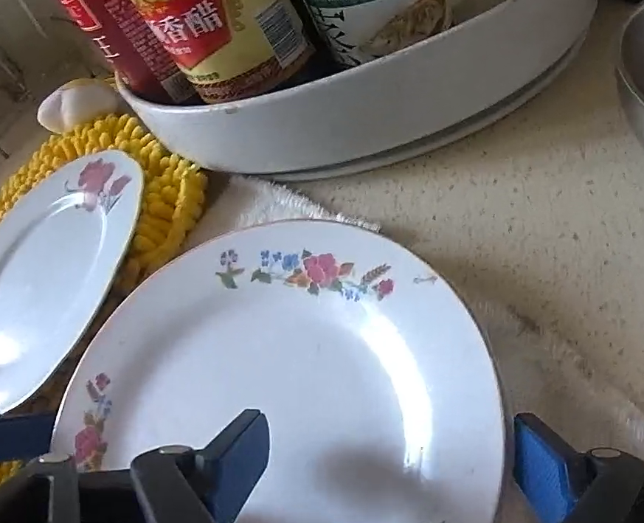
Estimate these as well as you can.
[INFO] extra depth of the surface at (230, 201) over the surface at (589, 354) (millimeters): 104
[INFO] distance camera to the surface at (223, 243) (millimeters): 189
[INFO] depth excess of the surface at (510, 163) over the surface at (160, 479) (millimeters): 131
